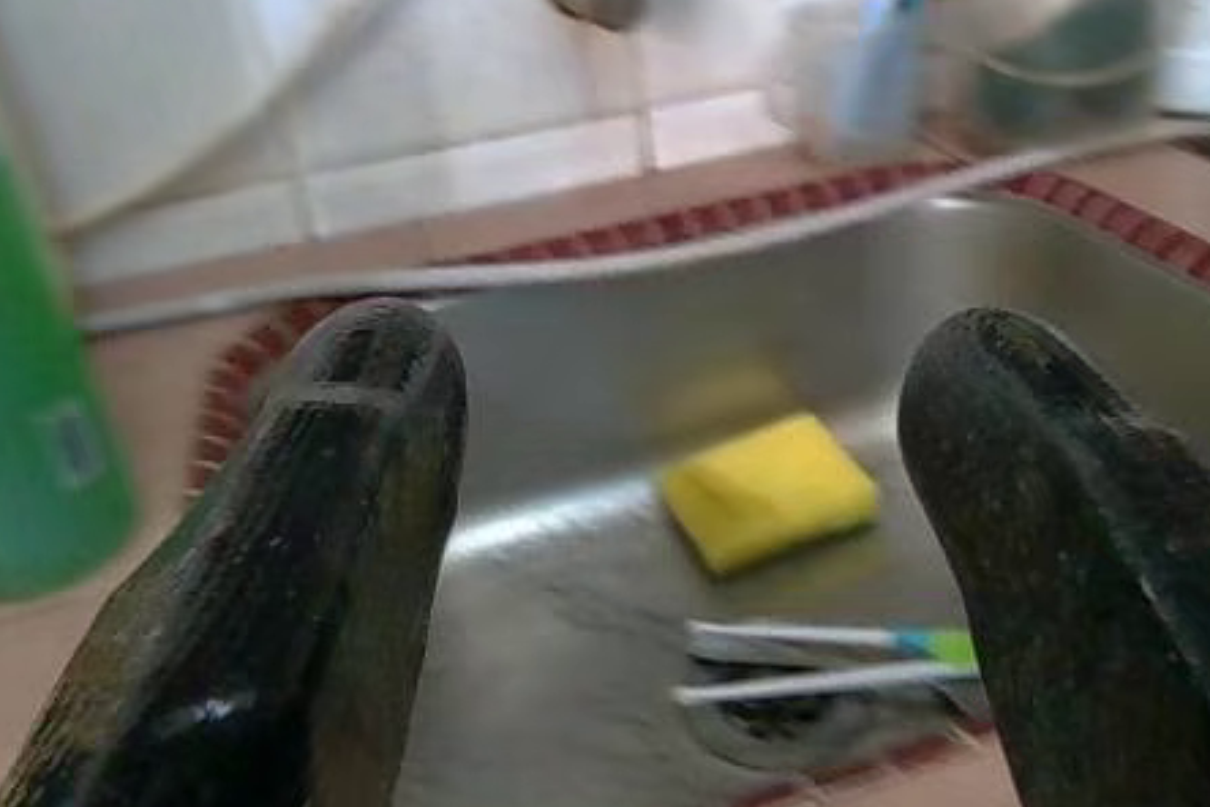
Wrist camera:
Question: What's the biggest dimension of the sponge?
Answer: 0.098m

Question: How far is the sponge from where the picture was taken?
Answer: 0.549m

